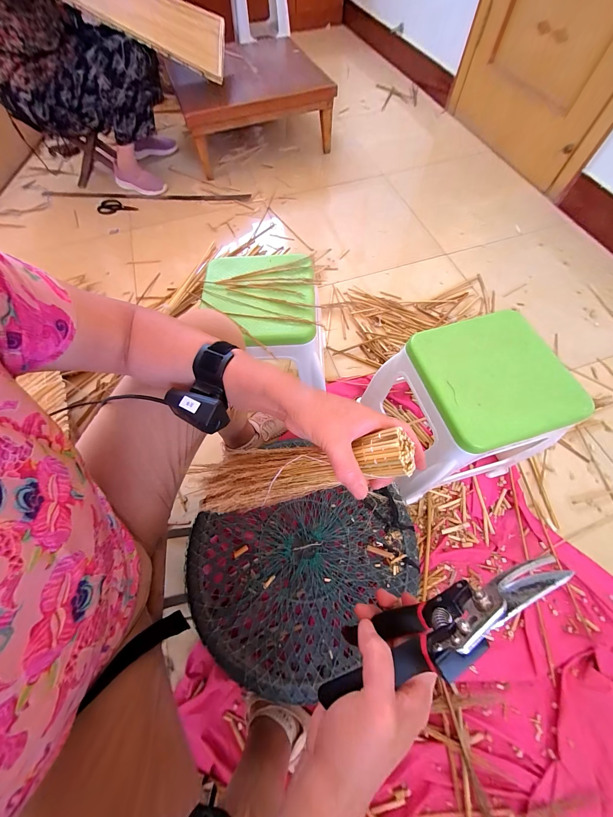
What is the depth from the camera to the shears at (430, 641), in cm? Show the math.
Edges: (318, 700), (571, 573)
True size across the line of sight ~ 22.3 cm
Size in the image = sqrt((571 - 318)**2 + (700 - 573)**2) = 283 px
Focal length ~ 280 px
Depth = focal length * true size / size in the image = 280 * 22.3 / 283 = 22.1 cm
